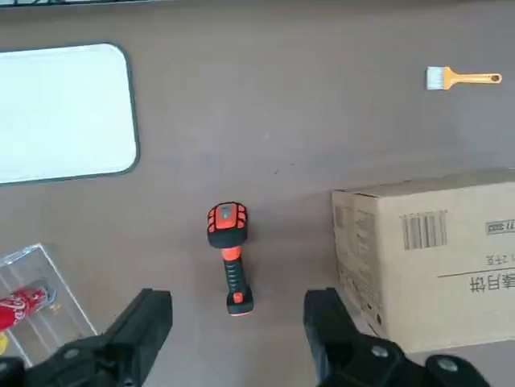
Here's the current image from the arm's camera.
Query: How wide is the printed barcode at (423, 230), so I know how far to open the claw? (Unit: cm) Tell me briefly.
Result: Roughly 5.2 centimeters.
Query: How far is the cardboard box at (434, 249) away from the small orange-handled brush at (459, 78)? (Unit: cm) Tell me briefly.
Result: ~40.6 centimeters
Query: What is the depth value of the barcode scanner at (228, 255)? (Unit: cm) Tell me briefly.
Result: It's about 53.9 centimeters away.
